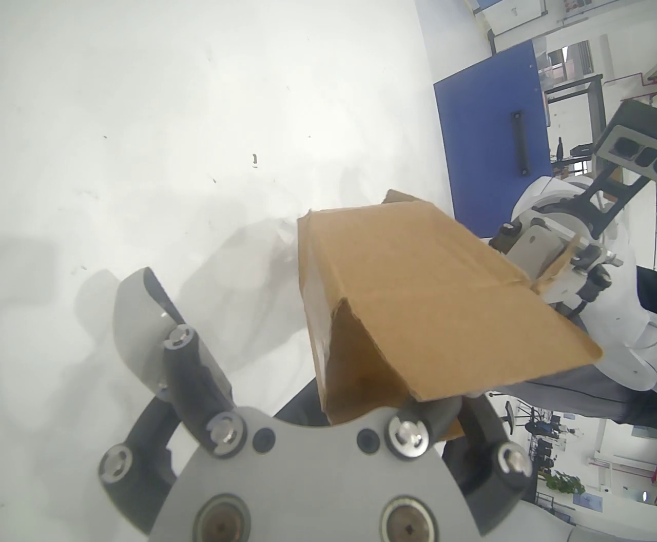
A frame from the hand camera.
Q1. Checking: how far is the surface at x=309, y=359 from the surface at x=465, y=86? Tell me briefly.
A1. 26.7 in

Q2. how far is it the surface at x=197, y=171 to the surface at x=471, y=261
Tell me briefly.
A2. 7.0 in

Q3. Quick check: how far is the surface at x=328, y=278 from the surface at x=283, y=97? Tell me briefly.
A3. Around 8.6 in, point to point.

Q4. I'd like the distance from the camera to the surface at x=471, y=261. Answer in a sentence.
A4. The depth is 3.8 in.

